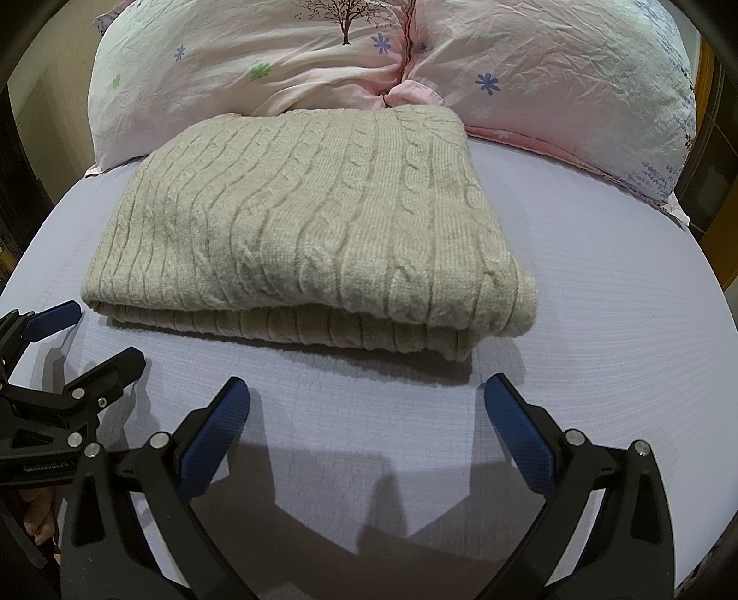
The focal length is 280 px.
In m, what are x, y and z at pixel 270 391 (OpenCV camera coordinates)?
(-0.045, 0.042, 0.122)

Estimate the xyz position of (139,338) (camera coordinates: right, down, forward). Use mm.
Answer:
(-140, 23, 131)

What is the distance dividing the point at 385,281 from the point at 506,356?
0.085m

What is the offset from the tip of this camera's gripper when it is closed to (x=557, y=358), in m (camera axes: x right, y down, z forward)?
(0.103, -0.004, 0.000)

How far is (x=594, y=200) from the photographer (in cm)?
21.9

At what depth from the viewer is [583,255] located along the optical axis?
0.173 meters

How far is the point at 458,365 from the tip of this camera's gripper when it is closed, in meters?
0.043

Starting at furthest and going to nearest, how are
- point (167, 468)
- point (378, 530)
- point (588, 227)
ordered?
point (588, 227) → point (378, 530) → point (167, 468)

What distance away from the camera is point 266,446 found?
10.8 cm

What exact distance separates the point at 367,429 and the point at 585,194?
30.7 centimetres

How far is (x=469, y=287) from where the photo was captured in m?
0.084

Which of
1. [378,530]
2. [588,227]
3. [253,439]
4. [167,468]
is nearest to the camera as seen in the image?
[167,468]

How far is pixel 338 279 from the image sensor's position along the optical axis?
0.094 metres

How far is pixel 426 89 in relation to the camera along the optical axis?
0.768ft

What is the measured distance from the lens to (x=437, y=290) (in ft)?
0.283

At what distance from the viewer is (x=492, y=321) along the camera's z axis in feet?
0.293

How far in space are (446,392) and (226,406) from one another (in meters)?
0.094

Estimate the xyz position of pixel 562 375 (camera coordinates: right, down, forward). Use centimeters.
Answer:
(10.5, 4.1, 12.4)

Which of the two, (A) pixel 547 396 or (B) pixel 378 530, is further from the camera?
(A) pixel 547 396

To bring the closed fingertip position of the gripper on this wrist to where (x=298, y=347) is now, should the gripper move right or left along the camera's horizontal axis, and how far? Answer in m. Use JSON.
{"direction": "left", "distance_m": 0.035}

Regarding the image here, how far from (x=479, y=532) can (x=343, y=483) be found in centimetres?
6.5

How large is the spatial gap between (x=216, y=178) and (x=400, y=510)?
0.585 ft

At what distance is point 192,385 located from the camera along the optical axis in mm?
120

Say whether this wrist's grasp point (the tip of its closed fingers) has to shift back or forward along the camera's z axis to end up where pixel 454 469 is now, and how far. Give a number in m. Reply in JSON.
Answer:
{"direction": "back", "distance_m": 0.026}

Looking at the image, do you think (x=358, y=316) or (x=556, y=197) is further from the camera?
(x=556, y=197)

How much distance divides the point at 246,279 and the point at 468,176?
0.112 metres
